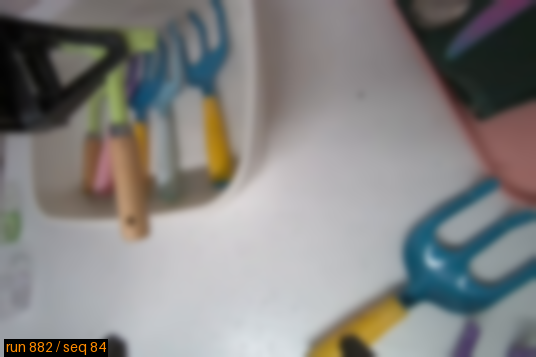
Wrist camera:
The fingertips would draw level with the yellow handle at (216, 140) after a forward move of twenty-five centimetres.
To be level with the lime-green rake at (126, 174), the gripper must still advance fifteen centimetres.
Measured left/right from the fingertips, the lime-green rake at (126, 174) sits eight centimetres to the left.
